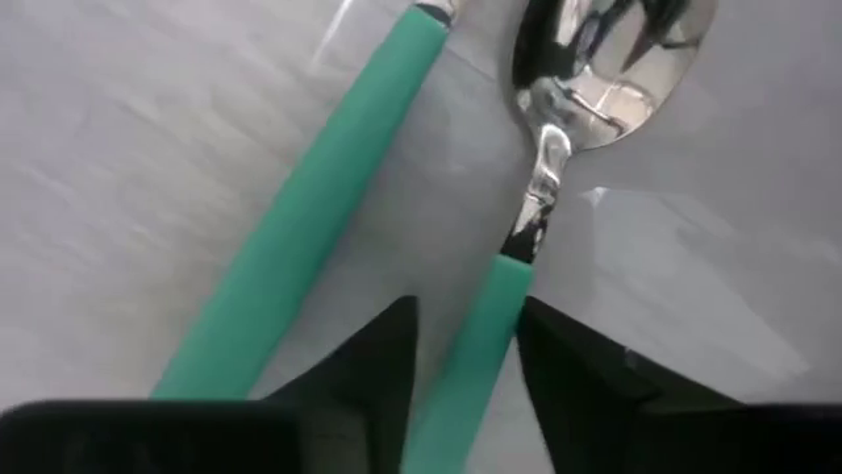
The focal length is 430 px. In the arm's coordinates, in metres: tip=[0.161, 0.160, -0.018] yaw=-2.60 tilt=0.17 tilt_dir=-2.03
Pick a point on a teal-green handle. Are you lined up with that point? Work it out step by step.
Teal-green handle: at (449, 419)
Where the gripper would land: (463, 310)
Error right in the picture ≈ -0.008 m
Error up in the picture ≈ -0.014 m
Picture right, in the arm's axes = (cos(yaw), sin(yaw)) = (cos(-2.60), sin(-2.60)) = (-0.857, -0.516)
Picture up, in the arm's axes = (-sin(yaw), cos(yaw)) = (0.516, -0.857)
Move = error right × picture right + error up × picture up = -0.008 × (-0.857, -0.516) + (-0.014) × (0.516, -0.857) = (0.000, 0.016) m
Goal = tip + move = (0.161, 0.160) + (0.000, 0.016) = (0.161, 0.176) m
Length of the move = √(0.000² + 0.016²) = 0.016 m
Lined up (within 0.02 m)? 0.016 < 0.02, so yes
